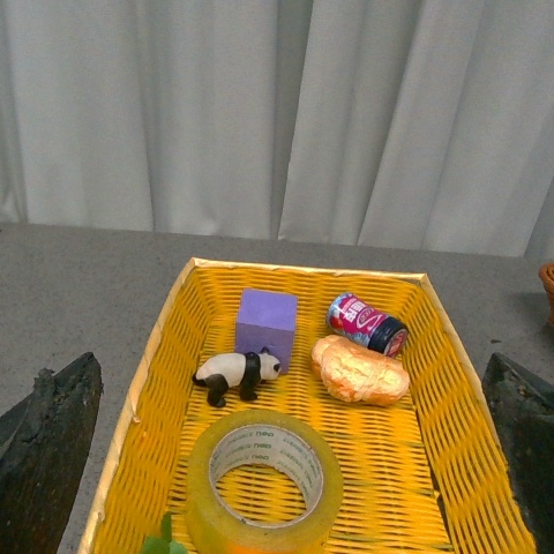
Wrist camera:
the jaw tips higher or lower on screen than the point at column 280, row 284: lower
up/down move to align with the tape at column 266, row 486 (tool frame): down by 26.7 cm
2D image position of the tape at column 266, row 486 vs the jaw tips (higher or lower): lower
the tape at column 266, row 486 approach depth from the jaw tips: 16.5 cm
